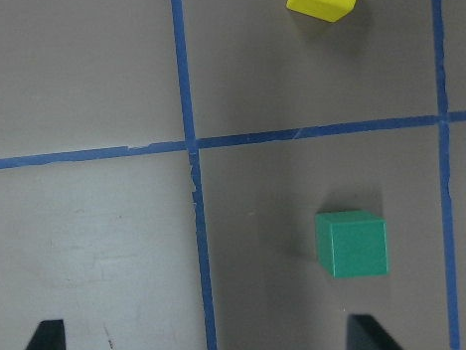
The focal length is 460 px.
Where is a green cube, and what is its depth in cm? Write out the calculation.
Position in the image: (350, 237)
Opposite edges: (317, 246), (386, 241)
Span in the image = √((386 − 317)² + (246 − 241)²) = 69 px
Physical span ≈ 6.3 cm
Depth = focal length × physical span / span in the image = 460 × 6.3 / 69 = 42.0 cm
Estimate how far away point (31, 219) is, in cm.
46.8
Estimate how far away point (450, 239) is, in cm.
45.1
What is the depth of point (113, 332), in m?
0.47
